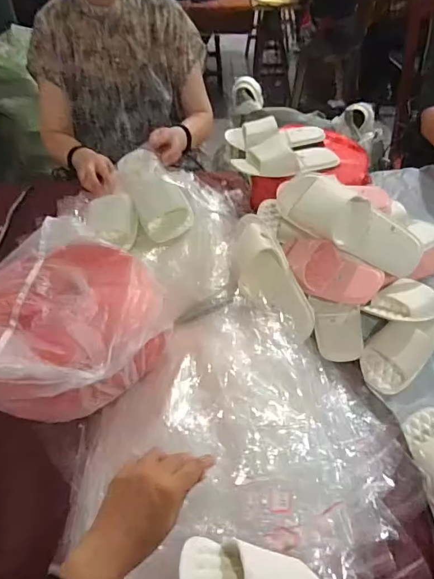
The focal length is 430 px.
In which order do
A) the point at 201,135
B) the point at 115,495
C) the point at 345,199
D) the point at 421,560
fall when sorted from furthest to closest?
1. the point at 201,135
2. the point at 345,199
3. the point at 421,560
4. the point at 115,495

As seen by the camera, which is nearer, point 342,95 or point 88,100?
point 88,100

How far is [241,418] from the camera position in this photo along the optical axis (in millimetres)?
563

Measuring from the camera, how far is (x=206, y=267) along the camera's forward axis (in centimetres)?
79.1

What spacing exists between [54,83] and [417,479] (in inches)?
45.71

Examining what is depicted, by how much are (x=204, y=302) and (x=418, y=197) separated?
1.921ft

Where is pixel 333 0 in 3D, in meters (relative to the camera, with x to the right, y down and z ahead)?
(0.552, -1.348, 2.016)

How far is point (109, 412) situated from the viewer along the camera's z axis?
0.651 metres

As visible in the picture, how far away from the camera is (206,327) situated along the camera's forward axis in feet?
2.357

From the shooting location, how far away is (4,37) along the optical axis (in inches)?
67.27

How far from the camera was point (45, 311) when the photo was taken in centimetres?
63.5

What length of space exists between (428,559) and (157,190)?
2.554 feet

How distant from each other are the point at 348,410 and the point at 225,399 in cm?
19.1

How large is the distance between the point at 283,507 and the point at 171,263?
49.2 centimetres

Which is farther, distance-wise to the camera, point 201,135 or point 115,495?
point 201,135

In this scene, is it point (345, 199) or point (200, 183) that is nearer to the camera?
point (345, 199)

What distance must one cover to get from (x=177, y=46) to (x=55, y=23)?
27.6 centimetres

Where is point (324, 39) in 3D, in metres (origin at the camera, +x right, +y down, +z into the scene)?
(0.541, -1.236, 2.133)

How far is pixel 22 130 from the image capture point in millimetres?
1680

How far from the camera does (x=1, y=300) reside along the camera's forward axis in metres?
0.655

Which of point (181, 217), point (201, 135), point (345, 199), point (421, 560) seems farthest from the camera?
point (201, 135)

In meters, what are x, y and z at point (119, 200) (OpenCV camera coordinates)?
(-0.186, -0.172, 0.883)

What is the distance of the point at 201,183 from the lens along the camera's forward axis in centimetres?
104.9
